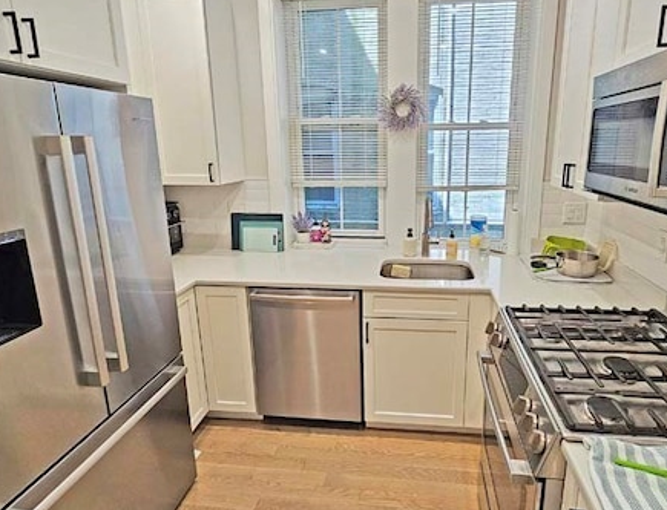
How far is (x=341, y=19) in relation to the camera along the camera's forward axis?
2.72 metres

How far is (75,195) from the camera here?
133cm

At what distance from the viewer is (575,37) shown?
1.97 metres

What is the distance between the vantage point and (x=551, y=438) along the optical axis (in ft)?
3.49

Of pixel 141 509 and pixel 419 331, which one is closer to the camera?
pixel 141 509

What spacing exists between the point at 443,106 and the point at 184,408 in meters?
2.17

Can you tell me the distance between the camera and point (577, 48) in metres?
1.95

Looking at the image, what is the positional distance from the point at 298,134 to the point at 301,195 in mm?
400

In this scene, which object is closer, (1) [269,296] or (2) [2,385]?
(2) [2,385]

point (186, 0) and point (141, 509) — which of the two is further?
point (186, 0)

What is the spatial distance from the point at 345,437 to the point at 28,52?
2.17 meters

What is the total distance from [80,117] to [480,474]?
218cm

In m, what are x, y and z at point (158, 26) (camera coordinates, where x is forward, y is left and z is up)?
(2.41, 0.91, 1.20)

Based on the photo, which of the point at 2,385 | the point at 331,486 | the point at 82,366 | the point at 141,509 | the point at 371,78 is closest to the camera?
the point at 2,385

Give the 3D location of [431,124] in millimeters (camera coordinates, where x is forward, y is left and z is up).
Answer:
(2776, -611, 808)

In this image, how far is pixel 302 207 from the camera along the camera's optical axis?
3.09 m

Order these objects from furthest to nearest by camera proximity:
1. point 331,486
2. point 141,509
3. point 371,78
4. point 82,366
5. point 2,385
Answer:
point 371,78 > point 331,486 > point 141,509 > point 82,366 > point 2,385

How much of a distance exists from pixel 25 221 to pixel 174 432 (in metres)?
1.17

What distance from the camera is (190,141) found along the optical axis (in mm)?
2552

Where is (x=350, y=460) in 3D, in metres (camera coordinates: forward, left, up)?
(2.35, -0.09, -1.03)

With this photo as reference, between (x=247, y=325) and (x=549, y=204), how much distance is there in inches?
71.8

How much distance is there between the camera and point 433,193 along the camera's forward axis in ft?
9.52

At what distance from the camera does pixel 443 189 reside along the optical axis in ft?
9.40
